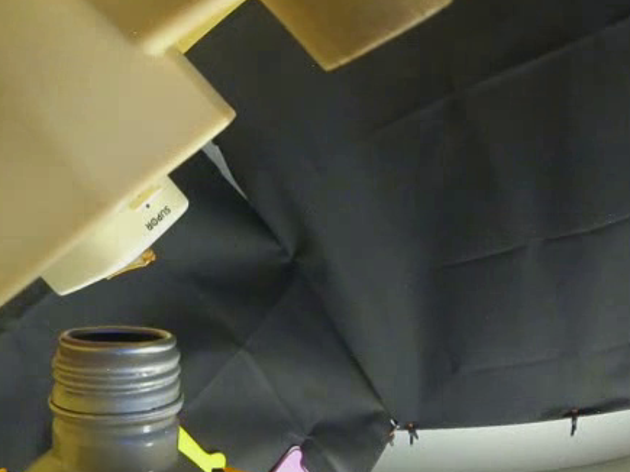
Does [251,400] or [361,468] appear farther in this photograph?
[361,468]

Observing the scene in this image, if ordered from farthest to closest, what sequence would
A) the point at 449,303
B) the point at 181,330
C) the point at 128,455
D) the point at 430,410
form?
the point at 430,410, the point at 449,303, the point at 181,330, the point at 128,455

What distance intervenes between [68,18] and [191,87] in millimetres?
21

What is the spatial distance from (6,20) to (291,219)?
1.23m

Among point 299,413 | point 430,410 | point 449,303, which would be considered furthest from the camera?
point 430,410

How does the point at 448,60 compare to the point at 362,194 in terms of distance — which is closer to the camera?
the point at 448,60

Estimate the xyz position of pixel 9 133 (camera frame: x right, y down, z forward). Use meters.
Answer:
(-0.036, -0.016, 0.048)

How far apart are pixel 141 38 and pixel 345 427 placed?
1433 mm

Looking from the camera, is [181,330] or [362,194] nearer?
[181,330]

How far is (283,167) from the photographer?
1193mm

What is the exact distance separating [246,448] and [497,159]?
959mm

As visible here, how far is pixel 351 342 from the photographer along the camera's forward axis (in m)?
1.43

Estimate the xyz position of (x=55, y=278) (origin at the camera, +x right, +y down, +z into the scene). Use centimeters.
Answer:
(-28.6, 5.3, 46.9)

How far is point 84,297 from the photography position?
72.9 cm

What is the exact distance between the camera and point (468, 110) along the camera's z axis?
105.4cm

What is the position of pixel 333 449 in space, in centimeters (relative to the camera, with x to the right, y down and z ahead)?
(10.3, 68.0, 125.5)

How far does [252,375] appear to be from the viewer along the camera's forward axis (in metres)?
1.03

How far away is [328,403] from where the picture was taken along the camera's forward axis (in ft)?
4.15

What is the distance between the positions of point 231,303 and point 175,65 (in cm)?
100.3

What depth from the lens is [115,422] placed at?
0.08 metres

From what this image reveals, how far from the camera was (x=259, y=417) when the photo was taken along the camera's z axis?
1.02 meters

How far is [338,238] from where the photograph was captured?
1.28 metres

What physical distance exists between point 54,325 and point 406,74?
3.132 ft
